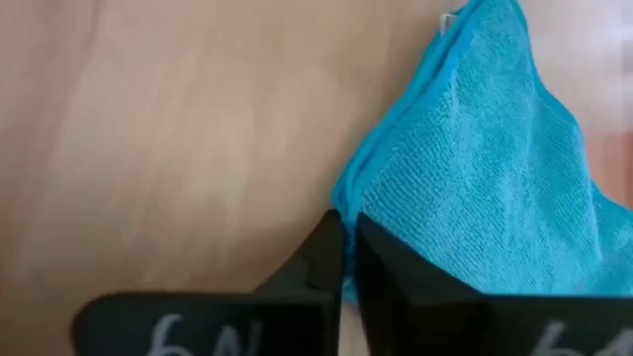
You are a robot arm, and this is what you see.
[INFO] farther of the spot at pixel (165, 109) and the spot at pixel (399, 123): spot at pixel (399, 123)
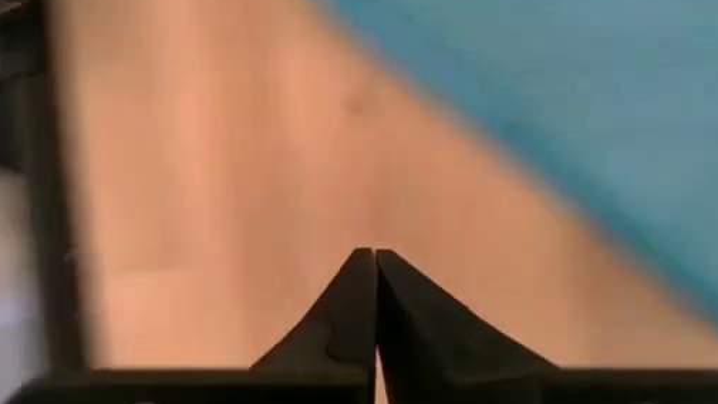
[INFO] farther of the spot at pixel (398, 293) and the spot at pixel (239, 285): spot at pixel (239, 285)
